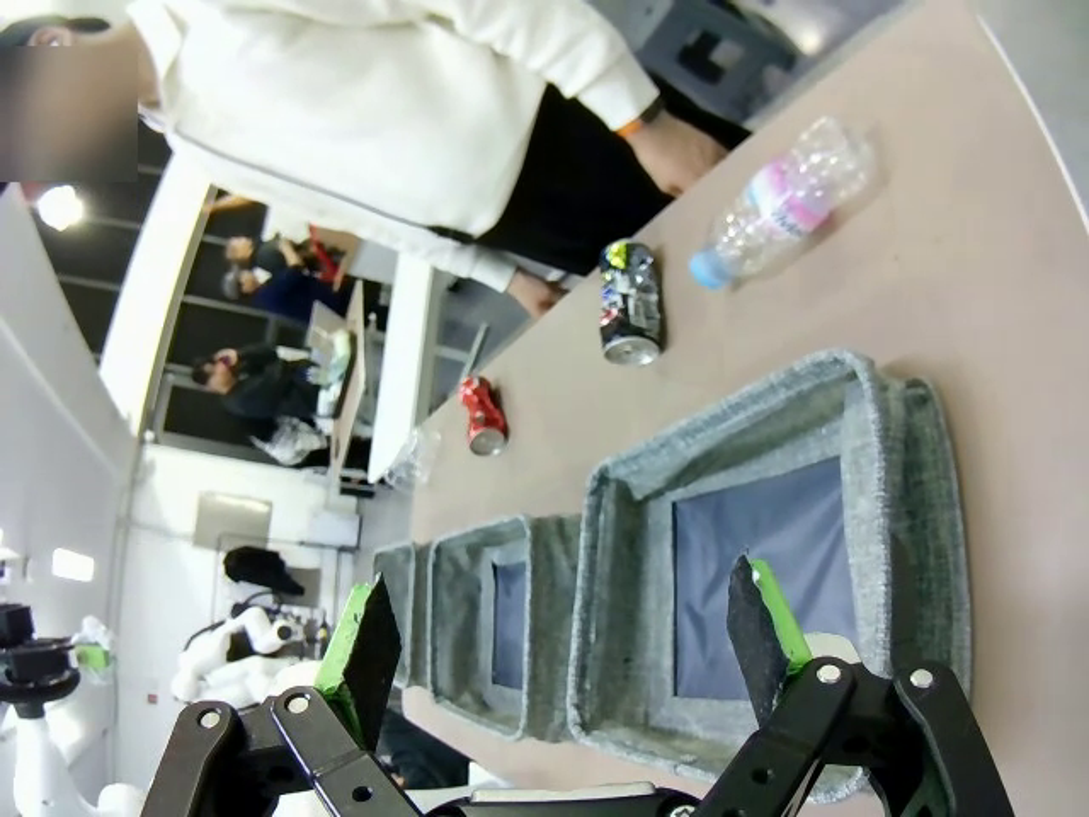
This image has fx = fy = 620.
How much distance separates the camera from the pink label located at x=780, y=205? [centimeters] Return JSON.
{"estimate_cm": 37.6}
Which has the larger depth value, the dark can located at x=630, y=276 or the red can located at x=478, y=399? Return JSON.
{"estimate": "red can"}
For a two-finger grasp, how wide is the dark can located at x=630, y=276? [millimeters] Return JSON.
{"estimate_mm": 52}
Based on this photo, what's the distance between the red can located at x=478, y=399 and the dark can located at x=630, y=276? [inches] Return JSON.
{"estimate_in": 14.9}
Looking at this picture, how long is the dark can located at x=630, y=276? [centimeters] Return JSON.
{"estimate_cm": 11.9}
